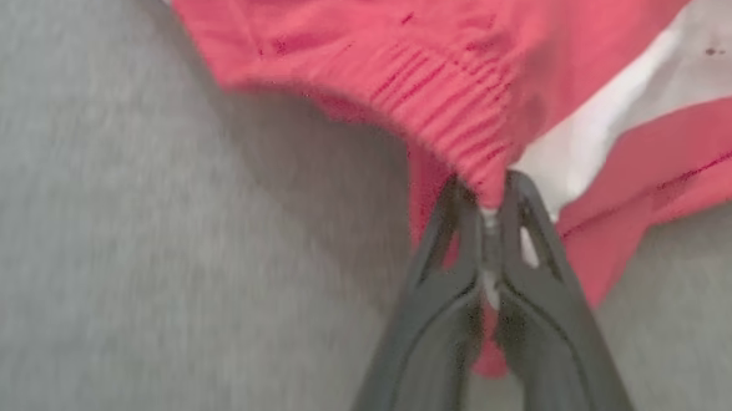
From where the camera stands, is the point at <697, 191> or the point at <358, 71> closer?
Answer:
point at <358, 71>
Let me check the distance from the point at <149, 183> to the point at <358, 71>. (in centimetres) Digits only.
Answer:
6.4
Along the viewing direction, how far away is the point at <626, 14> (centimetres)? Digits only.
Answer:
13.7
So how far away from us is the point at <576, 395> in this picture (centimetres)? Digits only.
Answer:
6.4
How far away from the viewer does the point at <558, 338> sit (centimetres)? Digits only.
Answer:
7.1
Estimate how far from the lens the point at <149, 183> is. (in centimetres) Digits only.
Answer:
15.6
